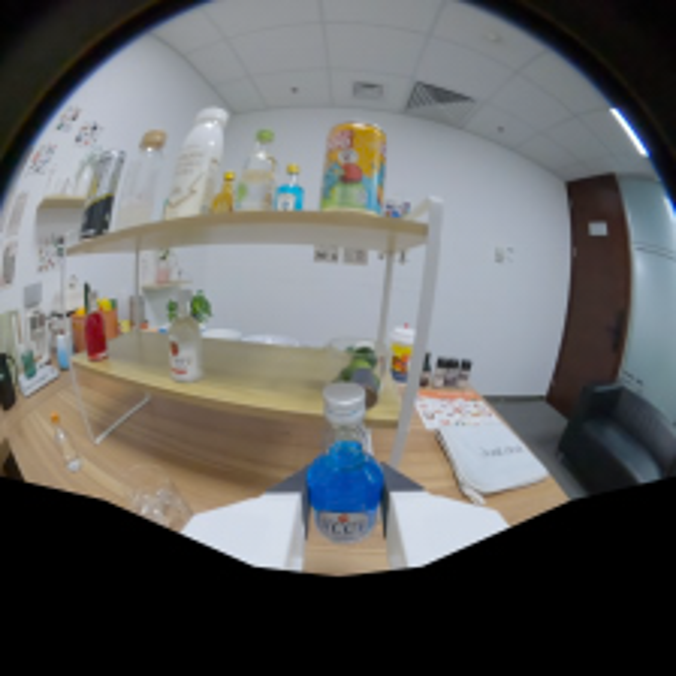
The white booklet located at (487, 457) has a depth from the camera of 0.37 m.
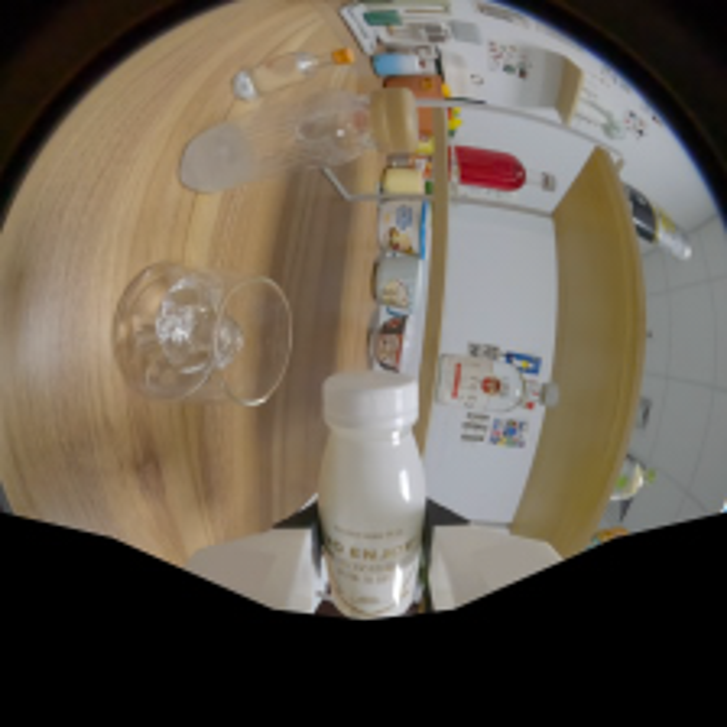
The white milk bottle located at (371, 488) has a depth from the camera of 0.09 m.
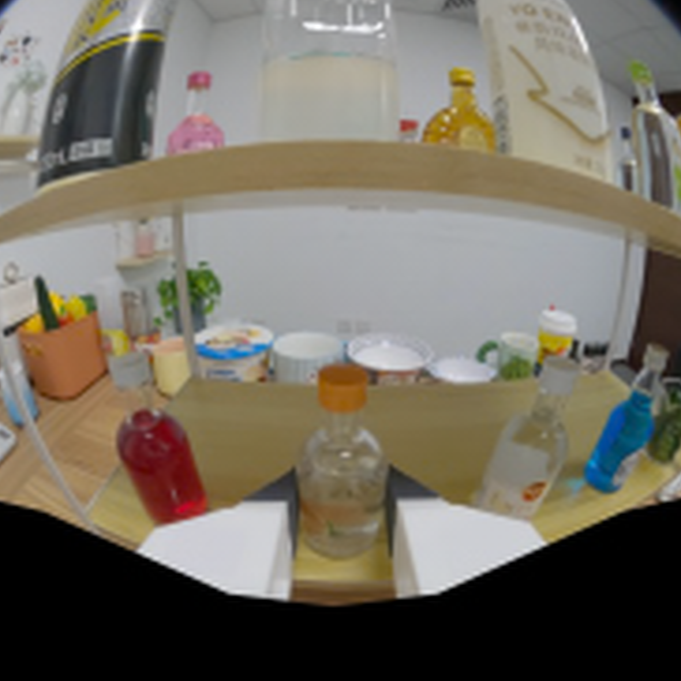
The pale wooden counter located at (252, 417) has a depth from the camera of 0.25 m.
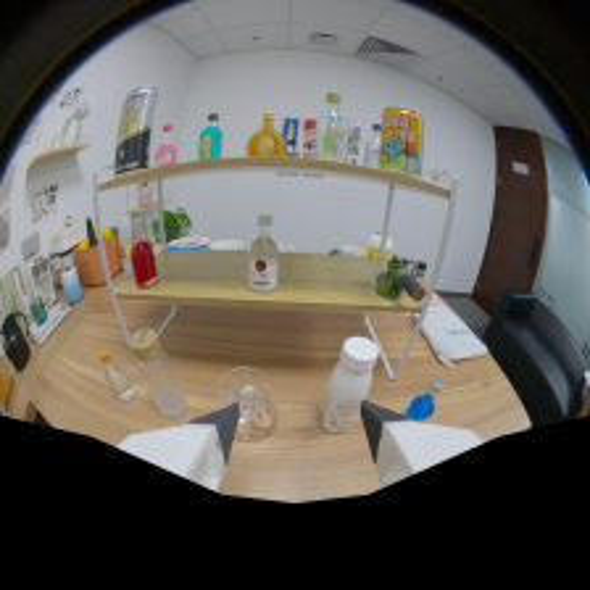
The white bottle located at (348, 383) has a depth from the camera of 0.23 m.
